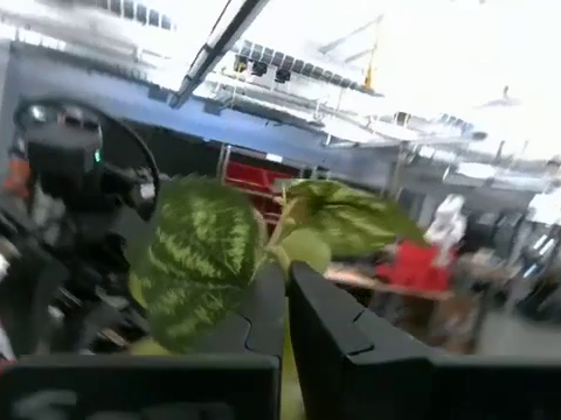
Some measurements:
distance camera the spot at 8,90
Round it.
around 4.3 m
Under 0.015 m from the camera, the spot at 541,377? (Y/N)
N
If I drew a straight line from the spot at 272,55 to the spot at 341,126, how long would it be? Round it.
around 1.5 m
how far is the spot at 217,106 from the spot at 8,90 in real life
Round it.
around 2.6 m
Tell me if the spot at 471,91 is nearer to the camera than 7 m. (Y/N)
Y
